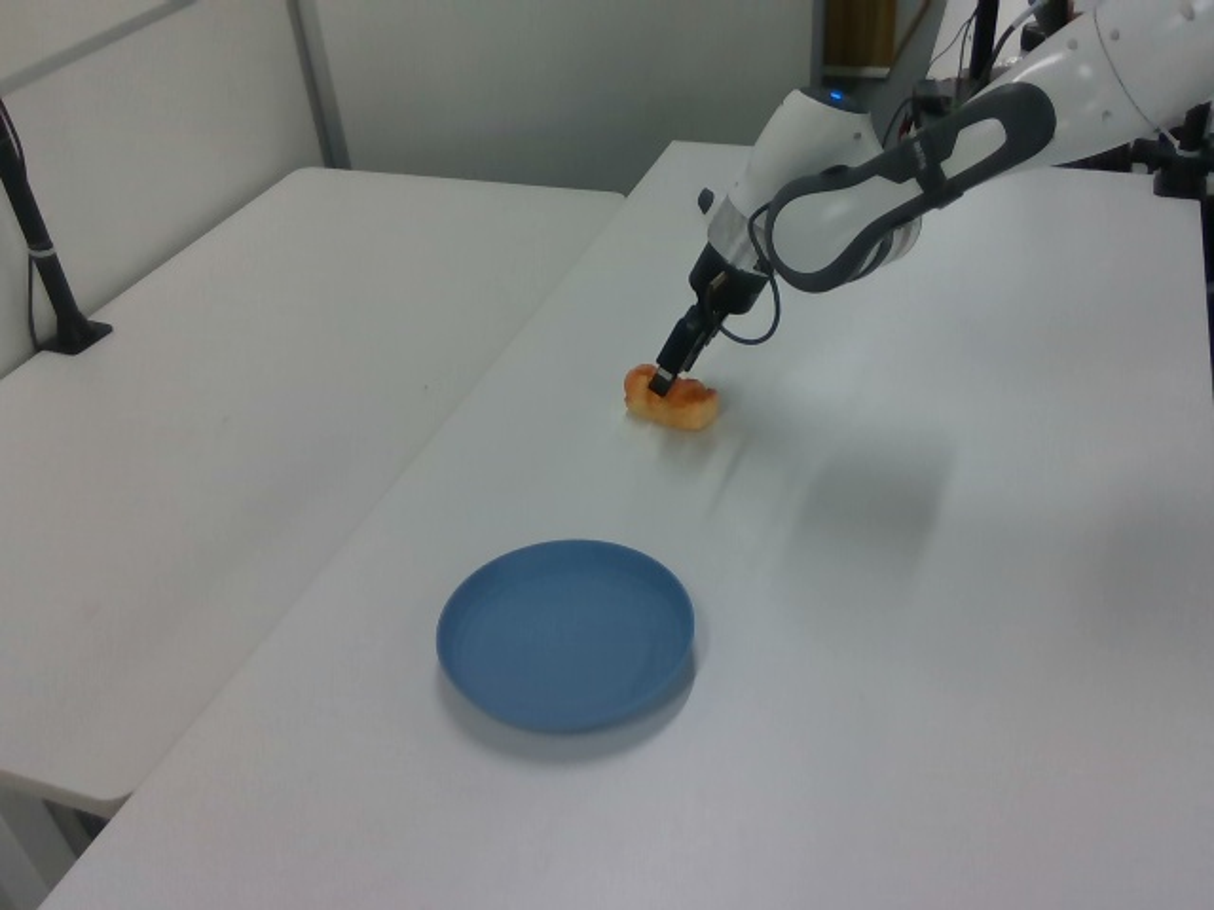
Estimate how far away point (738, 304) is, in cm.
118.6
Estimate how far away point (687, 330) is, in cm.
117.6
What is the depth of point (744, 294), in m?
1.178
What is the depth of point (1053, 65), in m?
0.913
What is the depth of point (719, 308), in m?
1.186
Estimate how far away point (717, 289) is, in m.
1.176
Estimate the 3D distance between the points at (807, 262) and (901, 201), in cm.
9.5
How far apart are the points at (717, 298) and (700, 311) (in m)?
0.024
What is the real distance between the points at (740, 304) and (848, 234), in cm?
21.3
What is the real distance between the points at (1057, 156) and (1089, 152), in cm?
3.1
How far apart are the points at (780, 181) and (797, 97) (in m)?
0.077
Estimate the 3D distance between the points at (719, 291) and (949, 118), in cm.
30.7
